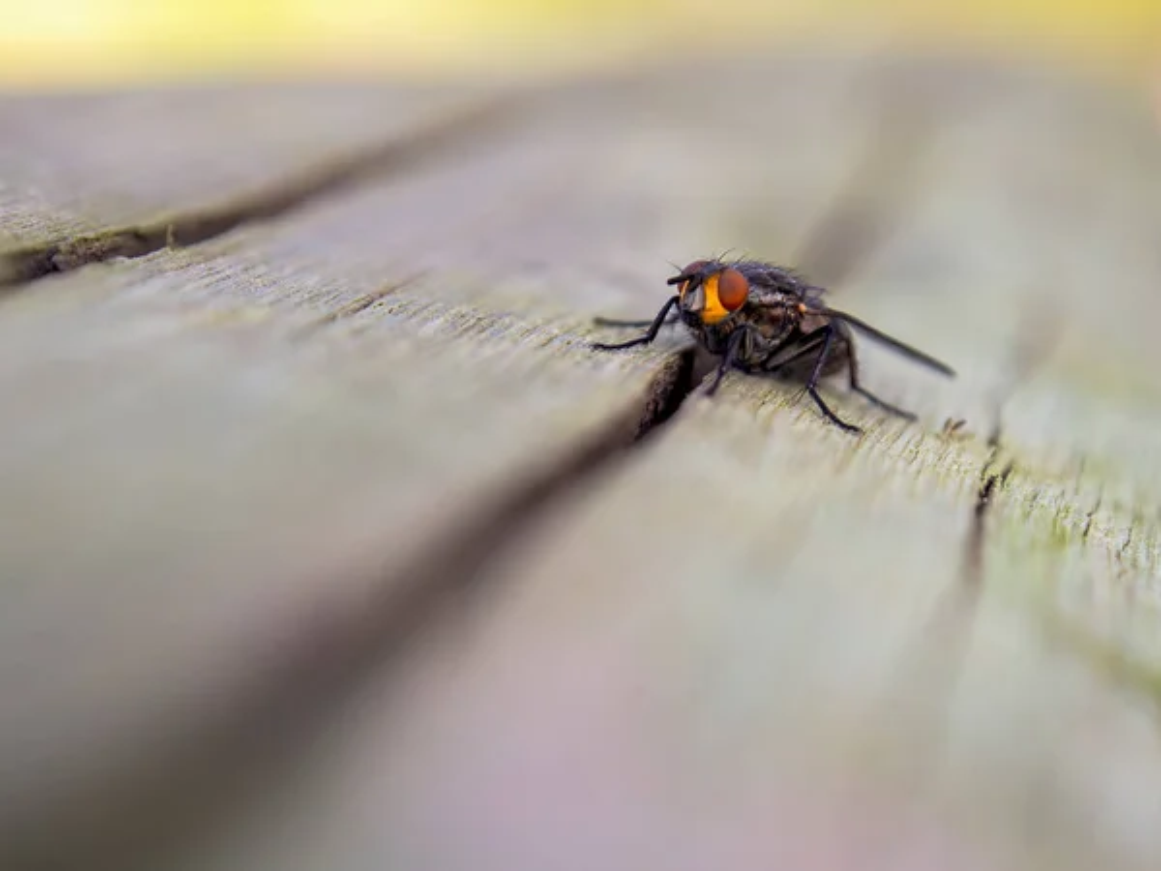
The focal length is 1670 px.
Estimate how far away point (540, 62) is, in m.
0.059
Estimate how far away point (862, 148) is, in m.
0.055
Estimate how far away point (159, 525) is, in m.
0.030
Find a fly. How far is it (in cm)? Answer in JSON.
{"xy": [771, 330], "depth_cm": 4.8}
